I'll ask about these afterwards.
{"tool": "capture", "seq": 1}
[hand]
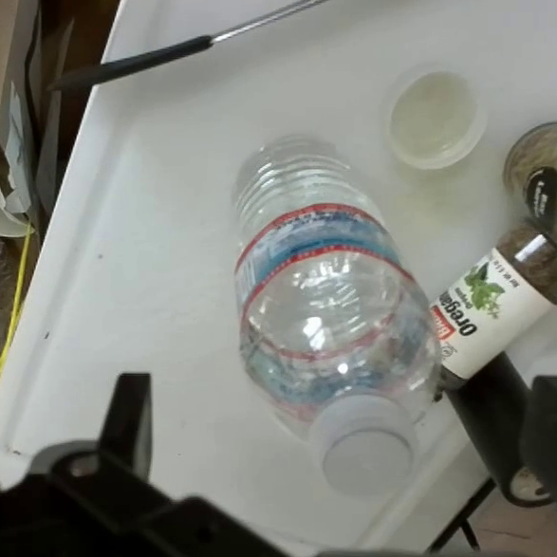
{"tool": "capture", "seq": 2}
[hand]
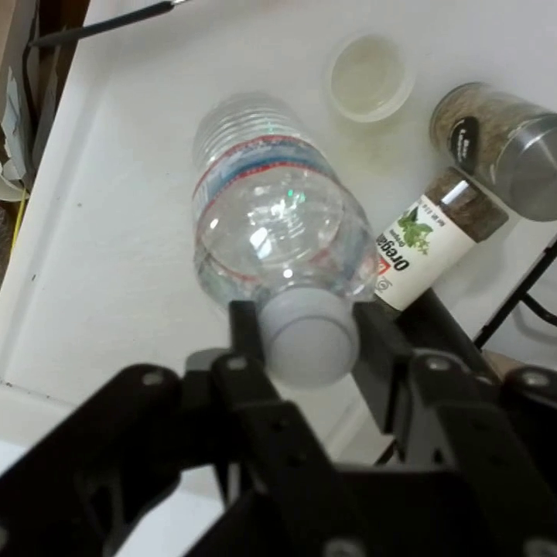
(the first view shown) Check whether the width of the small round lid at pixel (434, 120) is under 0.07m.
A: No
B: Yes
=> B: Yes
